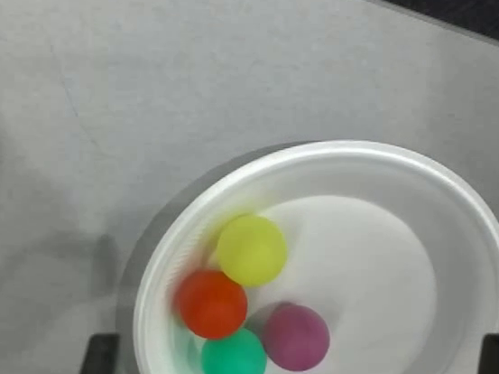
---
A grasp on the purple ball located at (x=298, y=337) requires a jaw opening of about 39 millimetres.
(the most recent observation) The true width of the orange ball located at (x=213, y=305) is 43 millimetres.
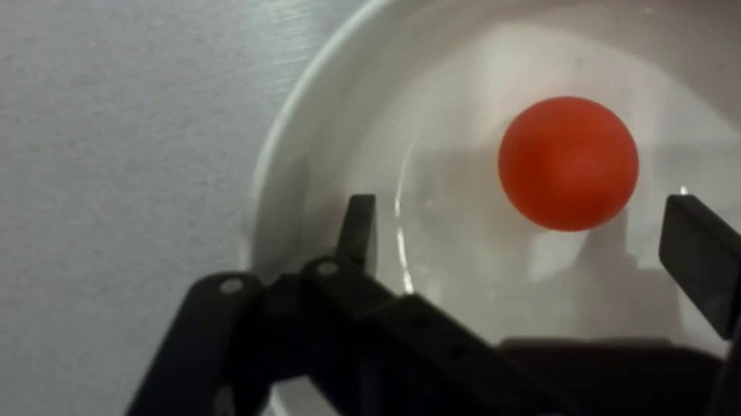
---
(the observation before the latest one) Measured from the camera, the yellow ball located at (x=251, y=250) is 371 millimetres away.
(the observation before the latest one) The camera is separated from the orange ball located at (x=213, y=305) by 372 millimetres.
